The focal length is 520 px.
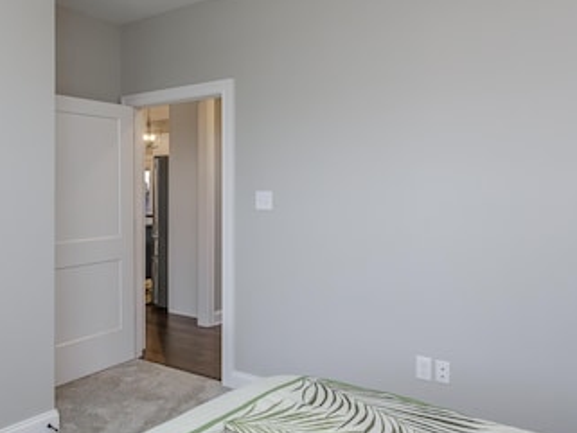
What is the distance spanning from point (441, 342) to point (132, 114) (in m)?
2.58

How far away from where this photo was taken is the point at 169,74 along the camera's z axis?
11.7 ft

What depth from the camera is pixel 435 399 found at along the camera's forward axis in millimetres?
2847

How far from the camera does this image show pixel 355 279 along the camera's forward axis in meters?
3.03

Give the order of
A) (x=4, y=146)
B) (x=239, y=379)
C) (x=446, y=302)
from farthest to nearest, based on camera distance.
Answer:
1. (x=239, y=379)
2. (x=446, y=302)
3. (x=4, y=146)

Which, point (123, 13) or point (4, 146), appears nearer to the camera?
point (4, 146)

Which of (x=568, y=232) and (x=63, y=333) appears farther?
(x=63, y=333)

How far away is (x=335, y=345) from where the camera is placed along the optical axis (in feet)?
10.1

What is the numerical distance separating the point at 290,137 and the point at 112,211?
144cm

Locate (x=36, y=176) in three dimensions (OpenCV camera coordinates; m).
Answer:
(-1.31, -0.21, 2.50)

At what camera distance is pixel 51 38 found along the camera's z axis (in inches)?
101

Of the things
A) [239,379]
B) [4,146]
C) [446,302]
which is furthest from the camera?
[239,379]

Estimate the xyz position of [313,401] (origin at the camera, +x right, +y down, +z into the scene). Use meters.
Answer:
(0.06, 0.57, 1.65)

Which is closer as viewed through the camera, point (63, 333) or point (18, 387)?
point (18, 387)

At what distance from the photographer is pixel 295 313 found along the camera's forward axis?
3207mm

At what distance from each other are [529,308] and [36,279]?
239 centimetres

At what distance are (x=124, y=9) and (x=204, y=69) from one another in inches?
28.8

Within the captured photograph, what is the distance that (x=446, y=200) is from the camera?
9.17ft

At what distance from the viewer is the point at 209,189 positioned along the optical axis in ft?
16.3

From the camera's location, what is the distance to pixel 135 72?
3.75 m

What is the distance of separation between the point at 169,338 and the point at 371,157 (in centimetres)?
256

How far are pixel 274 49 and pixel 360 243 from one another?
1.30m

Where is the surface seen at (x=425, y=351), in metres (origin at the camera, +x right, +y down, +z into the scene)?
(0.67, 0.69, 2.86)
